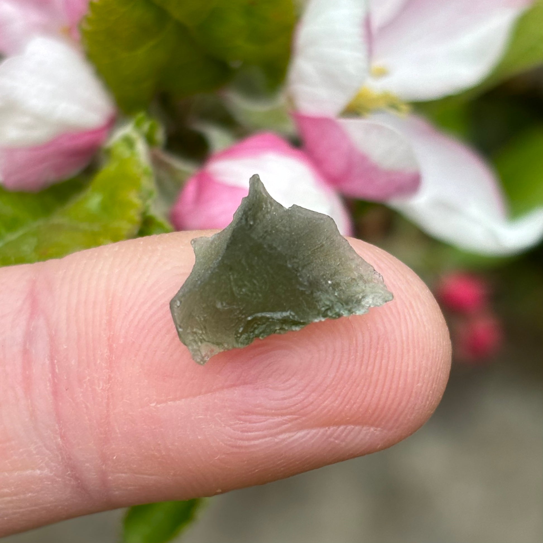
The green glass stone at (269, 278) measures 14 millimeters across.
